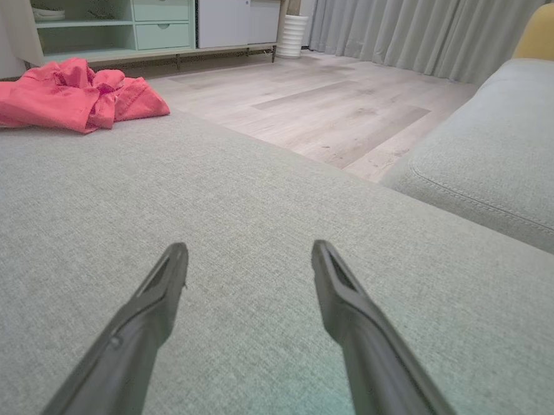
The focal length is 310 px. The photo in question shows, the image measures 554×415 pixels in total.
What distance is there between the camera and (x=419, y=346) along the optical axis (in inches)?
5.65

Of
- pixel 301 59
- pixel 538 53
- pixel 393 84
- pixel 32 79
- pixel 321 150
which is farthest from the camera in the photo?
pixel 301 59

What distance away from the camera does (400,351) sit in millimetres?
65

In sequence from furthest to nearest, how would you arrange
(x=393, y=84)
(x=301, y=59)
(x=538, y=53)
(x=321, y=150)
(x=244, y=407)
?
(x=301, y=59)
(x=393, y=84)
(x=538, y=53)
(x=321, y=150)
(x=244, y=407)

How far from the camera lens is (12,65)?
1589 millimetres

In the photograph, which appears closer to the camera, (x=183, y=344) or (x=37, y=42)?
(x=183, y=344)

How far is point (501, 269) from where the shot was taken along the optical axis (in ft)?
0.68

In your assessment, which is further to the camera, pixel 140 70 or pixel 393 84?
pixel 393 84

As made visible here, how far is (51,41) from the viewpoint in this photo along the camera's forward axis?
1609 mm

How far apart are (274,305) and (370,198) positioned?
0.517 feet

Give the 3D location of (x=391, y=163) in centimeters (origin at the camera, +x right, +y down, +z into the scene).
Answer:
(44.8, -17.1, 128.0)

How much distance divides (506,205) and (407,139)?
1.25 meters

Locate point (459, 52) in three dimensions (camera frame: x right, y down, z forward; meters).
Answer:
(1.637, -1.395, 2.984)

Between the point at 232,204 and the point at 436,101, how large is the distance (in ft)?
8.02

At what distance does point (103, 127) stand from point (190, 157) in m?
0.13

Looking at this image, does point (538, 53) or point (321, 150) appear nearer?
point (321, 150)

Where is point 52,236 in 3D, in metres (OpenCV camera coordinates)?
(-0.139, 0.018, 0.175)

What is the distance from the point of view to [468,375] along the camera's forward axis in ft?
0.44

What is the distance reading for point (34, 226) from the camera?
0.596 ft

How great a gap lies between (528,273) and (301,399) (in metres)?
0.18

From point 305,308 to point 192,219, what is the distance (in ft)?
0.32

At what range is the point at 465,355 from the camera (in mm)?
143

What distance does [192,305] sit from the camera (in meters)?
0.14
